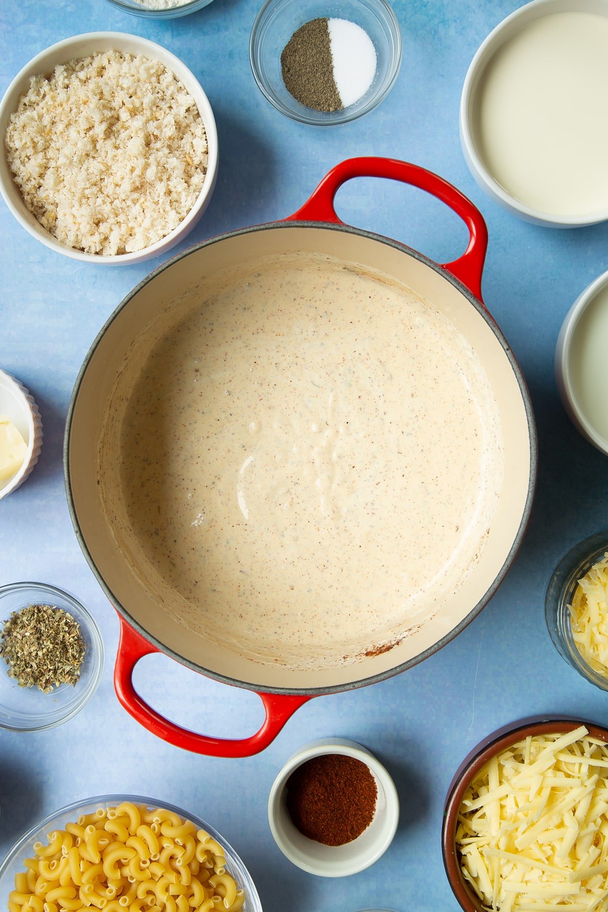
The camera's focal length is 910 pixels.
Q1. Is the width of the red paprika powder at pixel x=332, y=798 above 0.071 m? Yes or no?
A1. no

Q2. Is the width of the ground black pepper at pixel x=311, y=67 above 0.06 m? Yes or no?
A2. no

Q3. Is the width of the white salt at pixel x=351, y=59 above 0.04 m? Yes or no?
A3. no

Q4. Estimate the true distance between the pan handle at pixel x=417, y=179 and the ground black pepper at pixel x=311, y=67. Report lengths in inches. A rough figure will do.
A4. 4 in

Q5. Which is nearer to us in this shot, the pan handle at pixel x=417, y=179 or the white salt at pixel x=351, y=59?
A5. the pan handle

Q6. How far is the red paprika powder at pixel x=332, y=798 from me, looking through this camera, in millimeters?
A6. 481 mm

